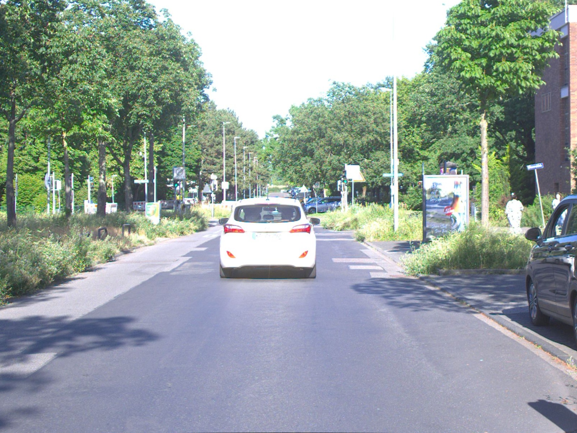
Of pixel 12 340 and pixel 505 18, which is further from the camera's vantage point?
pixel 505 18

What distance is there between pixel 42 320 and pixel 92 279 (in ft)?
27.2

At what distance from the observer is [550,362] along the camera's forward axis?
463 inches

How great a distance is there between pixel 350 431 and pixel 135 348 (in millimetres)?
4855

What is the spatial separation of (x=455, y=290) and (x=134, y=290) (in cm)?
531

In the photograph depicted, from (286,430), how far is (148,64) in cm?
4047

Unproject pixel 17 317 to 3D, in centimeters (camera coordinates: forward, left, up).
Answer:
(1641, 361, -133)

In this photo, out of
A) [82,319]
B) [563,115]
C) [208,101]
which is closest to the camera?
[82,319]

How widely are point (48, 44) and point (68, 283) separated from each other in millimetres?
5399

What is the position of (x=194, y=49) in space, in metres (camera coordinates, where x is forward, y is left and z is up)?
(49.67, 3.78, 6.68)

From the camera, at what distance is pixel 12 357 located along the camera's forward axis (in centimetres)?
1221

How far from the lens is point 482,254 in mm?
23447

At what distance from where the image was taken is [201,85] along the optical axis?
2283 inches

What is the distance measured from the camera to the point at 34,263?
2102 centimetres

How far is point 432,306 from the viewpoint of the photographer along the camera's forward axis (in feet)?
56.9

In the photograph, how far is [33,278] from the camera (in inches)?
762

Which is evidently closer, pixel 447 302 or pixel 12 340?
pixel 12 340

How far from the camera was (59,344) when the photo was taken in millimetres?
12830

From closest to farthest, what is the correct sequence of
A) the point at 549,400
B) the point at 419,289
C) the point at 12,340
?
1. the point at 549,400
2. the point at 12,340
3. the point at 419,289

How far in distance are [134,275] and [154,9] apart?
90.9ft

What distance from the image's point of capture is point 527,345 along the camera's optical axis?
518 inches

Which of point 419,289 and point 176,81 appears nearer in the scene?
point 419,289

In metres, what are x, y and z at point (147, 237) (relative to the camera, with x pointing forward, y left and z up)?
(39.60, 4.52, -0.68)
